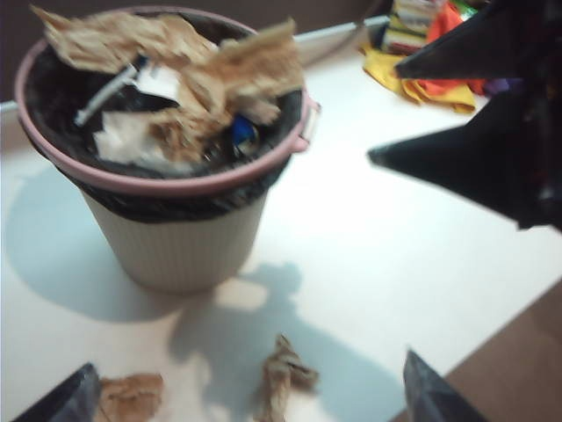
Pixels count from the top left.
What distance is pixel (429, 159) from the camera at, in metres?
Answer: Its depth is about 0.206 m.
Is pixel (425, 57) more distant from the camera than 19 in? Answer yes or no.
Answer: no
